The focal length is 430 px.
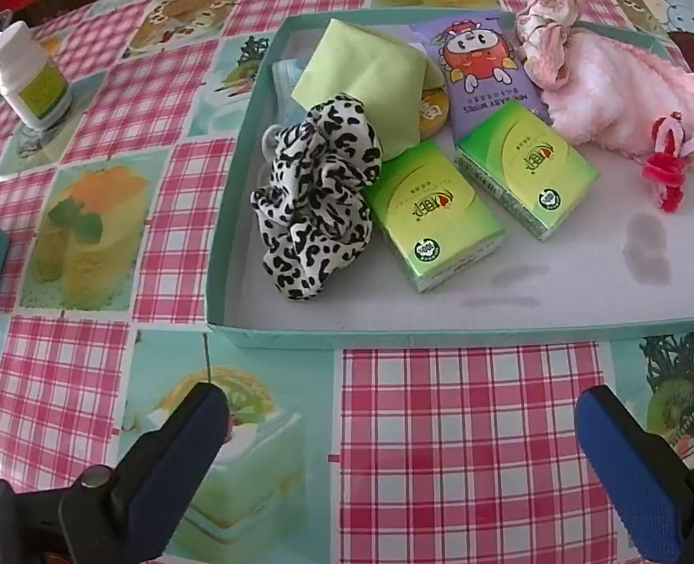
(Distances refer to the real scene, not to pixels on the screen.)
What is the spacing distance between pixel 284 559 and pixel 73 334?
7.04 inches

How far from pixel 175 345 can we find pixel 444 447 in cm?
14.4

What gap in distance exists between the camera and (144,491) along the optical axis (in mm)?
69

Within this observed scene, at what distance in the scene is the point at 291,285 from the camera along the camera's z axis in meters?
0.200

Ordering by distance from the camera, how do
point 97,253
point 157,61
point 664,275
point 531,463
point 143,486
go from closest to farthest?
point 143,486 < point 531,463 < point 664,275 < point 97,253 < point 157,61

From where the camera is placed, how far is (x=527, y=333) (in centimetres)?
15.9

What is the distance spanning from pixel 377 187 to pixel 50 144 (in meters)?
0.317

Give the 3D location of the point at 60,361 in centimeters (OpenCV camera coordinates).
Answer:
(-18.0, 5.1, 21.8)

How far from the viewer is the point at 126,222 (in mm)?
249

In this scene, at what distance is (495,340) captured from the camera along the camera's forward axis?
0.169 meters

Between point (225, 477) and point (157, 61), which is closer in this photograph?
point (225, 477)

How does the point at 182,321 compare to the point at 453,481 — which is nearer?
the point at 453,481

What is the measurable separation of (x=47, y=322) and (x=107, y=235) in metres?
0.073

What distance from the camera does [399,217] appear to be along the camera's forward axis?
19.1cm

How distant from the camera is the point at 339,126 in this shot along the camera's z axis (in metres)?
0.182

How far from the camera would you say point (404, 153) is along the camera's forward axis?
20.5cm

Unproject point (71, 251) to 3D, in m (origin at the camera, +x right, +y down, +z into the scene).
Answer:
(-0.191, -0.019, 0.248)

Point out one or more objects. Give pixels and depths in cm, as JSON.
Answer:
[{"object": "round table", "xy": [446, 440], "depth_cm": 17.3}]
